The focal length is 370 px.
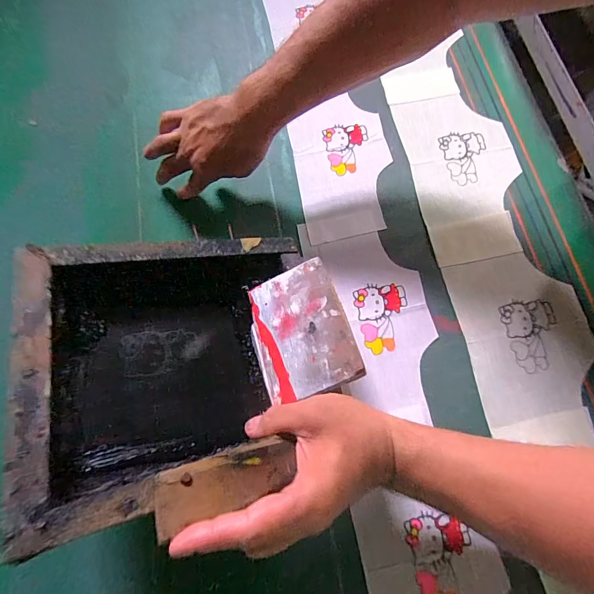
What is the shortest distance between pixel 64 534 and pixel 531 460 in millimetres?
317

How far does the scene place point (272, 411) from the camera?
31.1cm

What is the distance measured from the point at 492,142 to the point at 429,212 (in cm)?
15.1

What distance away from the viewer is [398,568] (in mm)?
379

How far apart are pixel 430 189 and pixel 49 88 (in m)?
0.568

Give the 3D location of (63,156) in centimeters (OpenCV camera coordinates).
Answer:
(-36.2, -22.4, 61.8)

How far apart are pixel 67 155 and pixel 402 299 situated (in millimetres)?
567

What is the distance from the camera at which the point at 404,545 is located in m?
0.384

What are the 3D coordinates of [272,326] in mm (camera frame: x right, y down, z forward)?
(-22, 28, 378)

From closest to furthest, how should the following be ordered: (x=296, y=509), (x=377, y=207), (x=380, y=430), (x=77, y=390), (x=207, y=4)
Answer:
(x=296, y=509) → (x=380, y=430) → (x=77, y=390) → (x=377, y=207) → (x=207, y=4)

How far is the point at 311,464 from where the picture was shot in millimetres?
274

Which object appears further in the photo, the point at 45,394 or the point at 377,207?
the point at 377,207

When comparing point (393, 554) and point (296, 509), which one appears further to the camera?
point (393, 554)

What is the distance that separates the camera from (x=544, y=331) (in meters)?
0.418

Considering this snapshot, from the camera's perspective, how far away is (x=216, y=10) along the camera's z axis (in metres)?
0.605

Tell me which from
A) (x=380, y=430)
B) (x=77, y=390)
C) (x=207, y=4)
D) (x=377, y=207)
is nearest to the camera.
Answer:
(x=380, y=430)

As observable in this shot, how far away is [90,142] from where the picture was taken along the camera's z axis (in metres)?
0.620

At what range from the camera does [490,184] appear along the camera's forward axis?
0.474 metres

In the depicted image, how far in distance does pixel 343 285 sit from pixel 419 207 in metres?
0.151

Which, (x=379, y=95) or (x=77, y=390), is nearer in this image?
(x=77, y=390)

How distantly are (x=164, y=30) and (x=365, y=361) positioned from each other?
1.954 feet

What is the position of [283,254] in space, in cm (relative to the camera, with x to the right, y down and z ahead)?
(-1.2, -4.8, 41.3)

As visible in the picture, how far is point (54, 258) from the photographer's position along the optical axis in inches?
13.41
